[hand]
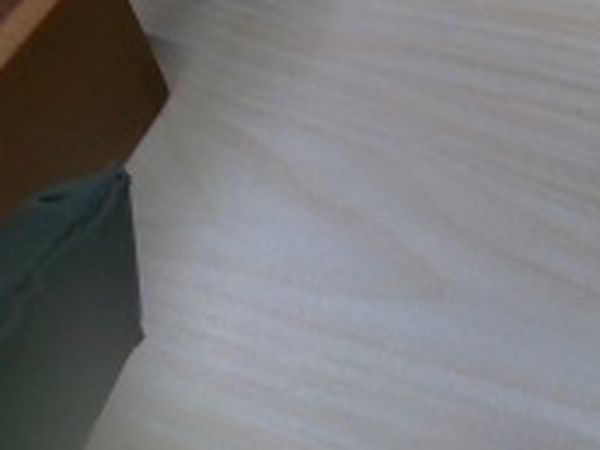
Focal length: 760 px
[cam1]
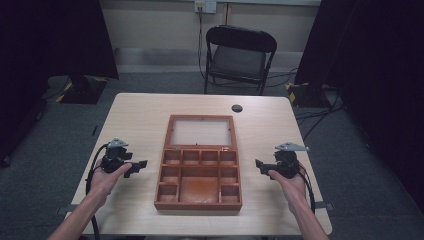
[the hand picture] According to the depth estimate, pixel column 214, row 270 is 18 cm from the camera.
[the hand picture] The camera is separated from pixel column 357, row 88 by 19 cm.
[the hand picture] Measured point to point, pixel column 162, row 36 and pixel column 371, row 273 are 9 cm apart.
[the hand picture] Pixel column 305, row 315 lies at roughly 17 cm from the camera.
